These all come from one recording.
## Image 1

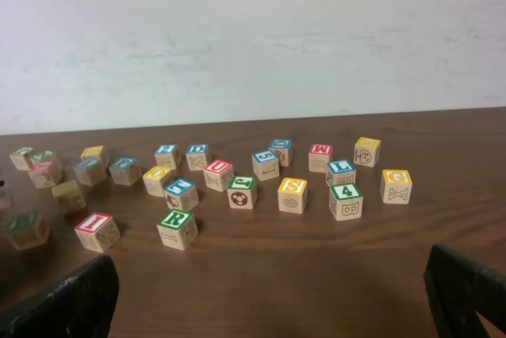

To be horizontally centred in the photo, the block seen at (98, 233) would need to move right.
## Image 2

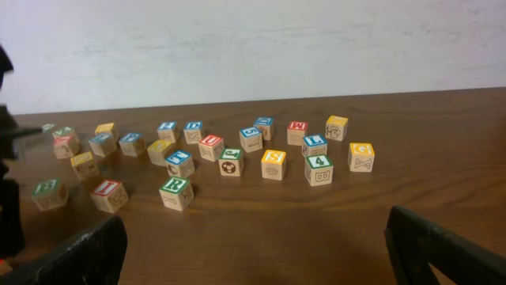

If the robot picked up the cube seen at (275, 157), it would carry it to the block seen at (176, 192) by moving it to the left in the frame.
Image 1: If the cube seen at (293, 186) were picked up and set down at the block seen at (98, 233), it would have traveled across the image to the left.
